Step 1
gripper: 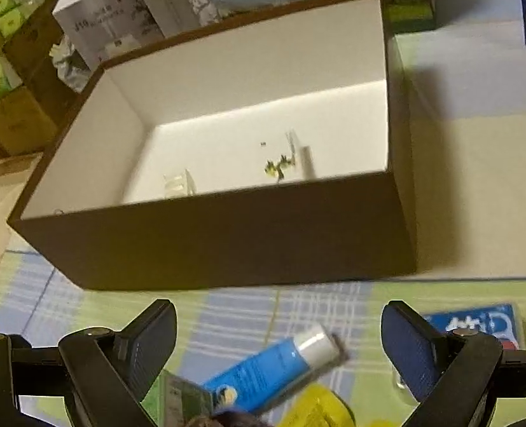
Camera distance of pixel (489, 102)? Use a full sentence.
From the look of it, pixel (489, 102) is 0.414 m from the camera.

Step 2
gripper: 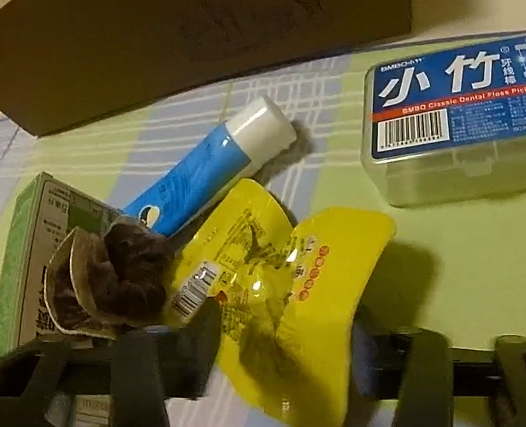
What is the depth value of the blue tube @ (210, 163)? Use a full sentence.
The distance between the lens and the blue tube @ (210, 163) is 0.221 m.

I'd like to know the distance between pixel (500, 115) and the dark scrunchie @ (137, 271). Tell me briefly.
Straight-line distance, pixel (500, 115) to the dark scrunchie @ (137, 271): 0.150 m.

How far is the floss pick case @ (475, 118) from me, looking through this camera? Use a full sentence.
The distance between the lens and the floss pick case @ (475, 118) is 0.148 m.

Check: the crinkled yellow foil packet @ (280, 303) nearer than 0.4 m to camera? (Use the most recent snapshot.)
Yes.

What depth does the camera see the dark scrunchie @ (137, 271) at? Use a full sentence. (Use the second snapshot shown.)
The camera sees the dark scrunchie @ (137, 271) at a depth of 0.190 m.

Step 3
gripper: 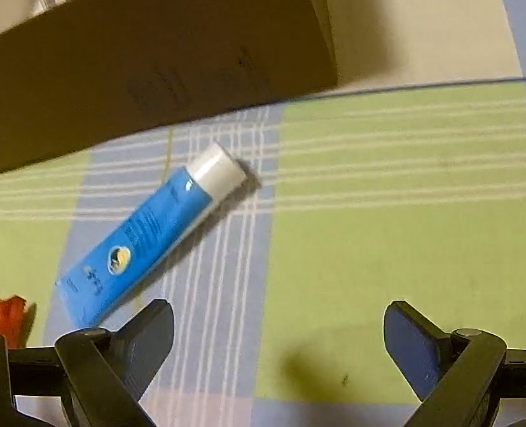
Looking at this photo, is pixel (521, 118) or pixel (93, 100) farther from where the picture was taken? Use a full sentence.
In this photo, of pixel (521, 118) and pixel (93, 100), the more distant one is pixel (93, 100).

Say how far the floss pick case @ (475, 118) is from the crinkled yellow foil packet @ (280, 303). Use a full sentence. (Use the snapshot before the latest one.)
The real-world distance between the floss pick case @ (475, 118) and the crinkled yellow foil packet @ (280, 303) is approximately 0.090 m.

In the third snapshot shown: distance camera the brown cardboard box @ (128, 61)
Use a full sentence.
From the lens, the brown cardboard box @ (128, 61) is about 0.251 m away.

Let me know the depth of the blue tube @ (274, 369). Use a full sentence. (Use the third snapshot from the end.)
Measured from the camera, the blue tube @ (274, 369) is 0.318 m away.

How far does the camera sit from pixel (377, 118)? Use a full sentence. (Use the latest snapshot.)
Relative to the camera, pixel (377, 118) sits at a depth of 0.259 m.

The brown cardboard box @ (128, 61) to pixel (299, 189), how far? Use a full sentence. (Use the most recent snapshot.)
A straight line from the brown cardboard box @ (128, 61) to pixel (299, 189) would be 0.120 m long.

